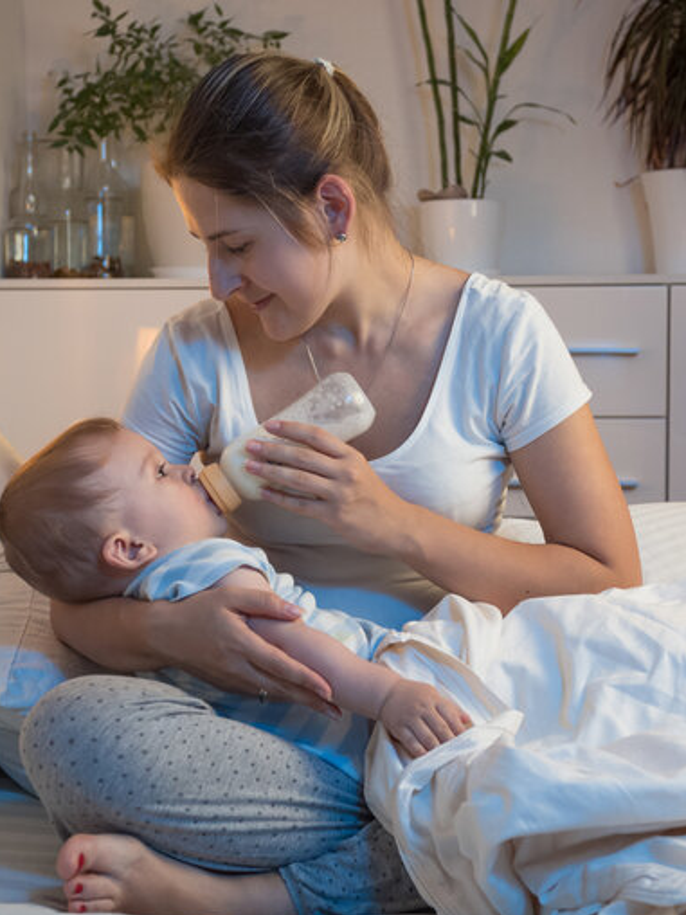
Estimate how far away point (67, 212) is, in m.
3.252
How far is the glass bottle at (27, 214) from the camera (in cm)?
322.3
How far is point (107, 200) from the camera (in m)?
3.266
